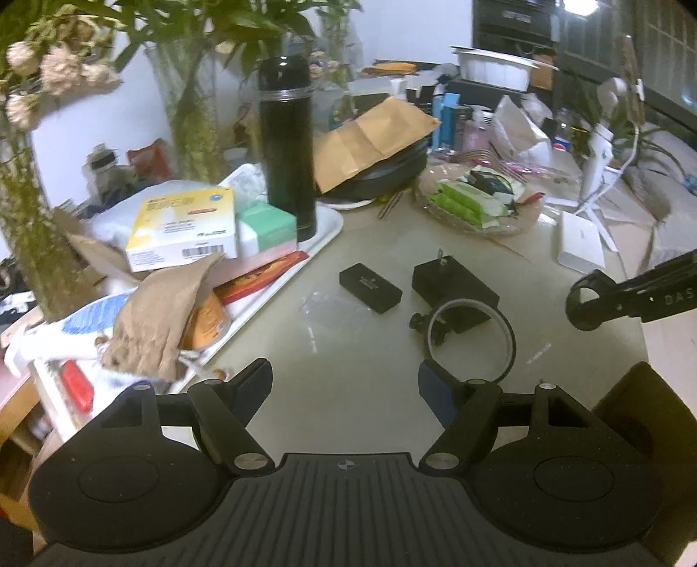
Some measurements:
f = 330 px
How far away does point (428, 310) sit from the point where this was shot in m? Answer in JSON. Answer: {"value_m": 0.333}
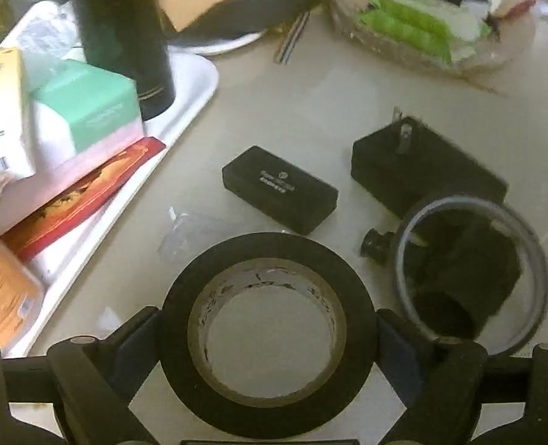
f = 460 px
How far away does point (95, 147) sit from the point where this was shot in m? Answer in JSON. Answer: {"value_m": 0.275}
